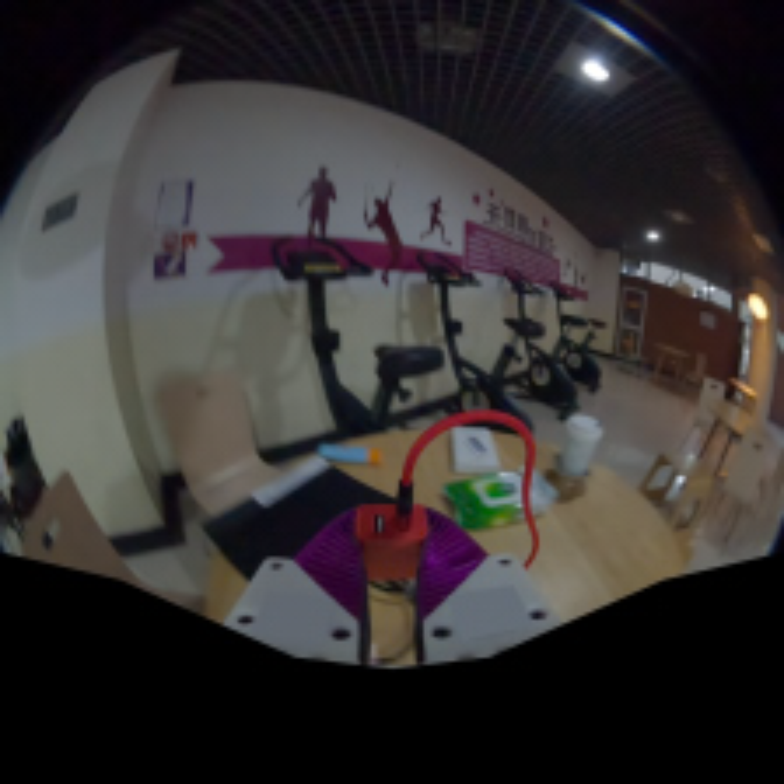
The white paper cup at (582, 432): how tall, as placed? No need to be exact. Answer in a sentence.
In this pose, the height of the white paper cup at (582, 432) is 153 mm.

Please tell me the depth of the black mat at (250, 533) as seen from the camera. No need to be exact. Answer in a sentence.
The image puts the black mat at (250, 533) at a depth of 435 mm.

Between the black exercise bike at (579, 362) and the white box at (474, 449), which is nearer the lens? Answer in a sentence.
Comparing how far the white box at (474, 449) and the black exercise bike at (579, 362) are from the camera, the nearer is the white box.

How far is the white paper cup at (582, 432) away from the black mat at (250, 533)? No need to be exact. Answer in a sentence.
The distance of the white paper cup at (582, 432) from the black mat at (250, 533) is about 674 mm.

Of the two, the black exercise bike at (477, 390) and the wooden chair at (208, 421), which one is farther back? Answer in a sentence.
Checking the black exercise bike at (477, 390) against the wooden chair at (208, 421), the farther from the camera turns out to be the black exercise bike.

